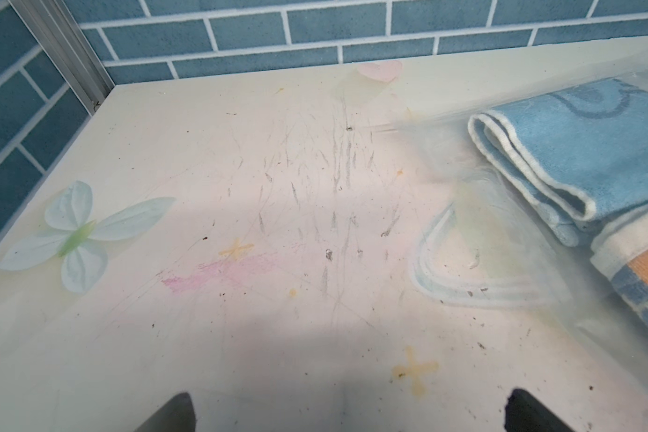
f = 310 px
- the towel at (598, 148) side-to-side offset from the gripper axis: 17.2 cm right
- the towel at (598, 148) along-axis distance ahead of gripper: 15.1 cm
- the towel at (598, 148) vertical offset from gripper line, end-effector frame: 2.9 cm up
